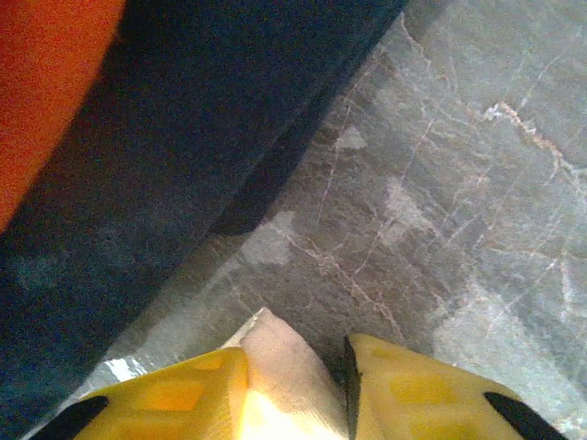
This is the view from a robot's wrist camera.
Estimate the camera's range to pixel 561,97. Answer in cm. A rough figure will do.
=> 8
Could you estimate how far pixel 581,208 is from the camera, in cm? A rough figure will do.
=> 9
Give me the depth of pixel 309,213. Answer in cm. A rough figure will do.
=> 9
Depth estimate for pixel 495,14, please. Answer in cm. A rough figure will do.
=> 8
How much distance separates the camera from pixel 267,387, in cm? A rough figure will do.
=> 9
